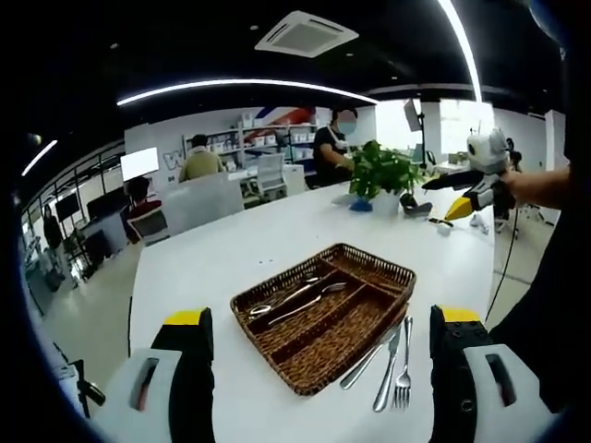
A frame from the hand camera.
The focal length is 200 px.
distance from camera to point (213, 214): 106.0 cm
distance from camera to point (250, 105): 461.0 cm
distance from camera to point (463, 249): 52.5 cm
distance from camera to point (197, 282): 48.4 cm
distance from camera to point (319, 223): 83.1 cm
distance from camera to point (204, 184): 101.7 cm
